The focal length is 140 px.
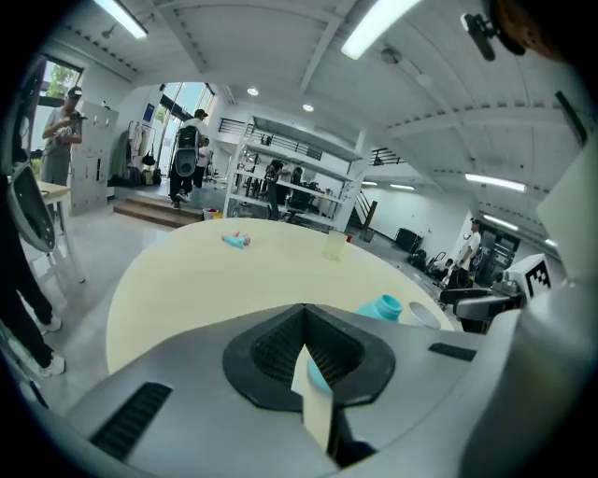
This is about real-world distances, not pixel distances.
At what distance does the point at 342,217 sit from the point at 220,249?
2498mm

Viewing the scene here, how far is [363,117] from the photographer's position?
2120 millimetres

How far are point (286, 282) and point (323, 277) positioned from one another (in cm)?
12.3

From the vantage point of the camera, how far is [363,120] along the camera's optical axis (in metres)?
2.154

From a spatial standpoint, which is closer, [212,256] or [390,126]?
[212,256]

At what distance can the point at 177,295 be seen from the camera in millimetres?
188

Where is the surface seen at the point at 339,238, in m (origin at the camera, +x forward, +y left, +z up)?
(0.537, -0.147, -0.006)

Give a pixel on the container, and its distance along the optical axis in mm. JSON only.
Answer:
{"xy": [380, 307], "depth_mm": 116}

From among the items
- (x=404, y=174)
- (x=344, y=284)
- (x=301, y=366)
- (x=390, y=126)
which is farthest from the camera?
(x=404, y=174)

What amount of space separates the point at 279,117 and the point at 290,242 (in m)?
7.729

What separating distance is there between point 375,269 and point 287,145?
7.923 meters

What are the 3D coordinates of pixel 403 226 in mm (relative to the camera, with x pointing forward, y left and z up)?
(4654, -3835, 399)

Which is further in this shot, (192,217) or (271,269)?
(192,217)

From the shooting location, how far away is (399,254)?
3970 millimetres

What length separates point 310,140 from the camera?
6.689 feet

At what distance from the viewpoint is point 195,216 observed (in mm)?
2051

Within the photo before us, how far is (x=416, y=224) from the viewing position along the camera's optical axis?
13.795 ft

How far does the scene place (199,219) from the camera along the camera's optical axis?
2.079 m
